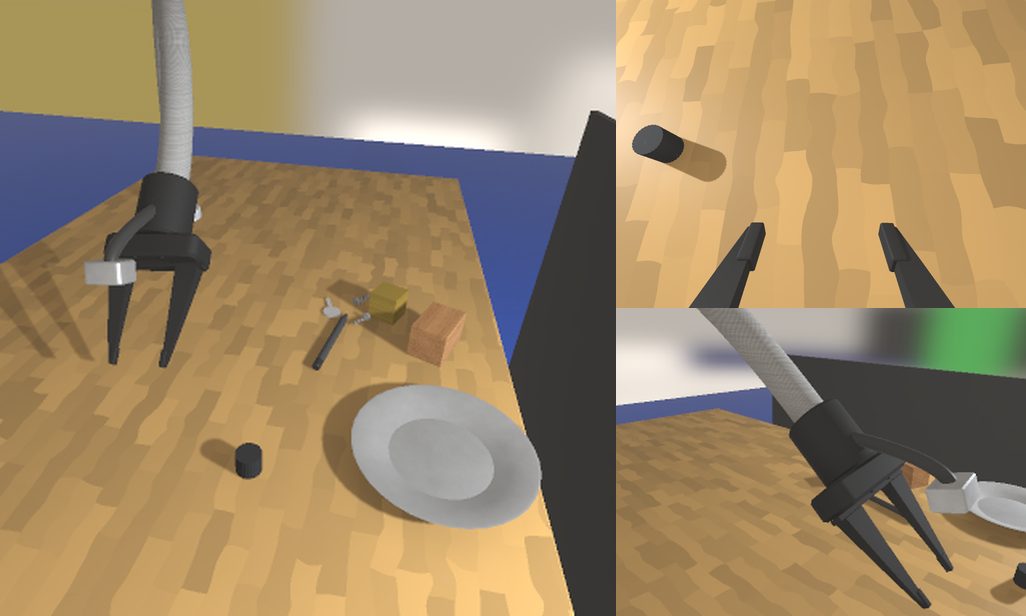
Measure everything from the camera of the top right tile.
Question: Distance between the surface at x=688, y=200 and the cap at x=657, y=143 please
(Unit: centimetres) Tell me briefly.
Answer: Close to 5.2 centimeters.

Question: Distance between the surface at x=642, y=288 and the surface at x=793, y=259 please
(Unit: centimetres) Tell me briefly.
Answer: Close to 11.6 centimeters.

Question: Distance between the surface at x=744, y=86 and the surface at x=747, y=186 please
(Unit: centimetres) Tell me briefly.
Answer: Close to 10.4 centimeters.

Question: Distance between the surface at x=876, y=195 and the surface at x=667, y=109 please
(Unit: centimetres) Tell me briefly.
Answer: Close to 22.1 centimeters.

Question: If I'm looking through this camera, how far away is the cap at x=657, y=143 (centimetres)? Tell me briefly.
Answer: Maybe 16.2 centimeters.

Question: Let me know the depth of the surface at x=688, y=200. (Unit: centimetres) Tell me briefly.
Answer: Roughly 16.7 centimeters.

Question: Is the surface at x=876, y=195 further back in the scene than the surface at x=744, y=86? Reply YES or NO.
Answer: NO

